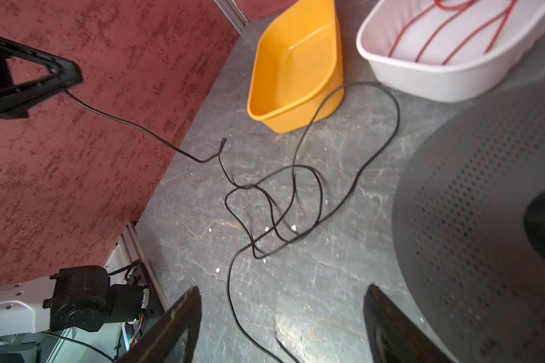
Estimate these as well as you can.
The photo shows the black perforated disc near column 498, row 299, relative to the yellow tray near column 298, row 63, on the right.
The vertical direction in the picture that takes the yellow tray near column 298, row 63 to the black perforated disc near column 498, row 299 is down.
Left/right direction to push the white plastic tray near column 473, row 71 to the yellow tray near column 298, row 63: left.
